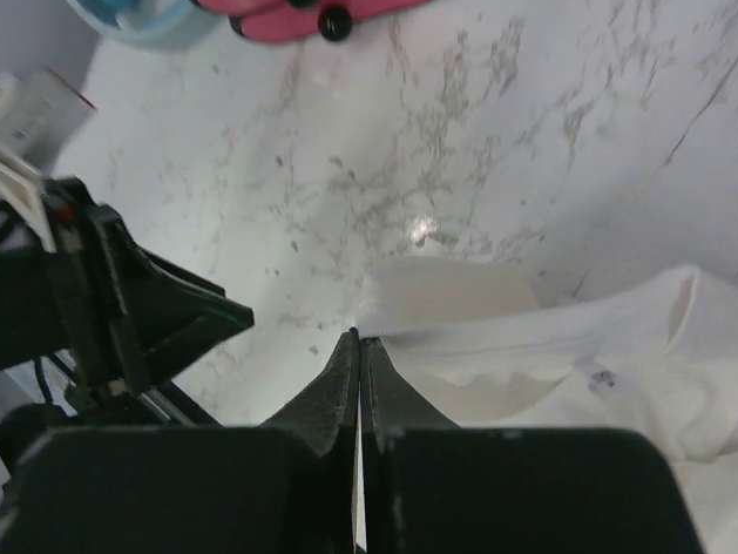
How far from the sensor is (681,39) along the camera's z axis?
0.333 metres

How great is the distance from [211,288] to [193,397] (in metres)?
0.246

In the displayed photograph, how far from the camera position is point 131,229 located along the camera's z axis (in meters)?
0.532

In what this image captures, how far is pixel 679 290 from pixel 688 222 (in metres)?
0.055

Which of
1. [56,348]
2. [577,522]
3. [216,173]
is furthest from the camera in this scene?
[216,173]

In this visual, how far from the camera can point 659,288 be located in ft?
1.079

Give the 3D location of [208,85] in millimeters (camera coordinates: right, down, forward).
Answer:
(-170, -203, 481)

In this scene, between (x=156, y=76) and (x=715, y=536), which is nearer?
(x=715, y=536)

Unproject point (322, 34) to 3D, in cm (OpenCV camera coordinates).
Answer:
(-4.0, -20.7, 39.0)

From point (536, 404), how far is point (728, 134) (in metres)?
0.238

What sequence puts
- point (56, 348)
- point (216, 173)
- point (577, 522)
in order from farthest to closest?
point (216, 173)
point (56, 348)
point (577, 522)

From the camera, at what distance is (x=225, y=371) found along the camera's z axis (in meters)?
0.495

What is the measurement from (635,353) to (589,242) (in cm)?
9.0

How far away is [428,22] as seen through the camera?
0.396 metres

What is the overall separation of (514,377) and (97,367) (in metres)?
0.284

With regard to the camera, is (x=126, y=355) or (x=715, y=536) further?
(x=715, y=536)

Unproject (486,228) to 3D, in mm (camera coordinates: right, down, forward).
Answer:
(99, -41, 389)

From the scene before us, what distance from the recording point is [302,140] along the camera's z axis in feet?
1.464

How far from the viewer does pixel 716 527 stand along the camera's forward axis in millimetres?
309

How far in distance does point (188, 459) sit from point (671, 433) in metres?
0.384

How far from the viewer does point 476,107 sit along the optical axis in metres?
0.386

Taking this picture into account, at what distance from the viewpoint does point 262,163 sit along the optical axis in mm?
464

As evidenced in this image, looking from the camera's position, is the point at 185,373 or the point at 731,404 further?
the point at 185,373
